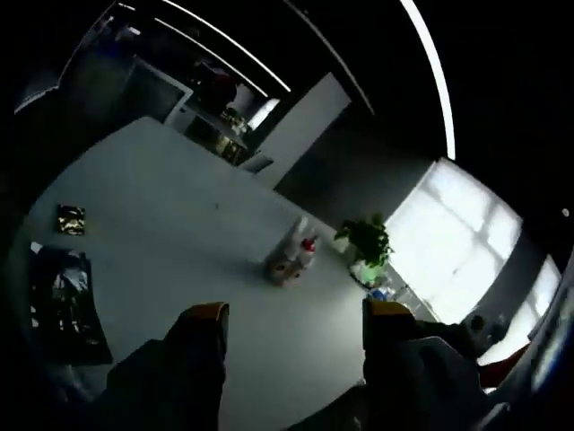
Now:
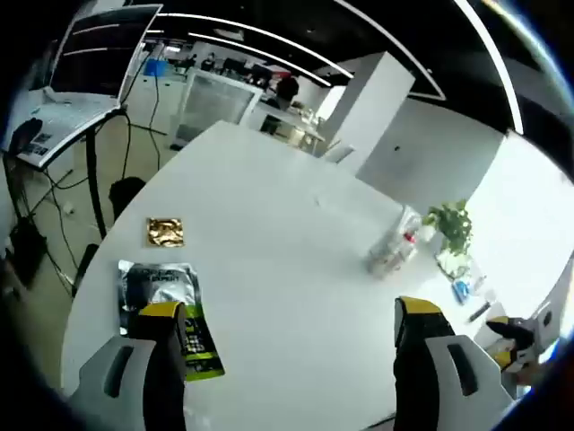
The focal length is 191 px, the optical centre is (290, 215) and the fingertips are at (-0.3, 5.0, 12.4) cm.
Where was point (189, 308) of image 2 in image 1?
[81, 294]
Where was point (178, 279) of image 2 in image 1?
[75, 265]
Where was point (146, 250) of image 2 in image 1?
[55, 235]
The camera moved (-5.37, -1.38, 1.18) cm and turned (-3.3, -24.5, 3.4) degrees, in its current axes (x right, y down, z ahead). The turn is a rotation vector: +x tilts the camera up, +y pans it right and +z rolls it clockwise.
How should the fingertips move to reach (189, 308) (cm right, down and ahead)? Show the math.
In image 1: (81, 294)
Lens distortion: too large to triangulate
Depth by eye ≈ 18.9 cm
Right of the camera ≈ -12.3 cm
Down from the camera ≈ 11.4 cm
Offset = (right, down, depth) - fingertips = (-12.3, 11.4, 18.9) - (-0.3, 5.0, 12.4) = (-12.0, 6.4, 6.5) cm
Would the fingertips close on that exact spot? no
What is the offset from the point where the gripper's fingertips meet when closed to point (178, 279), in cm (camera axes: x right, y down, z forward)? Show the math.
In image 1: (75, 265)
Lens distortion: too large to triangulate
Depth by eye ≈ 21.2 cm
Right of the camera ≈ -14.9 cm
Down from the camera ≈ 8.5 cm
Offset = (right, down, depth) - fingertips = (-14.9, 8.5, 21.2) - (-0.3, 5.0, 12.4) = (-14.6, 3.5, 8.8) cm
Would the fingertips close on that exact spot? no
